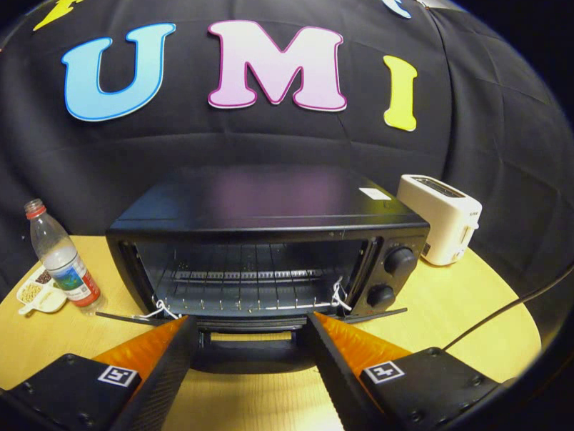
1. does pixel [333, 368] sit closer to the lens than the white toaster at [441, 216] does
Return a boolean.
true
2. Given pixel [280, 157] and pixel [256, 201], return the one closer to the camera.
pixel [256, 201]
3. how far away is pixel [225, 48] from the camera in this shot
407 mm
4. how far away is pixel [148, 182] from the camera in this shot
522 mm
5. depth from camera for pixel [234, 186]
275 mm
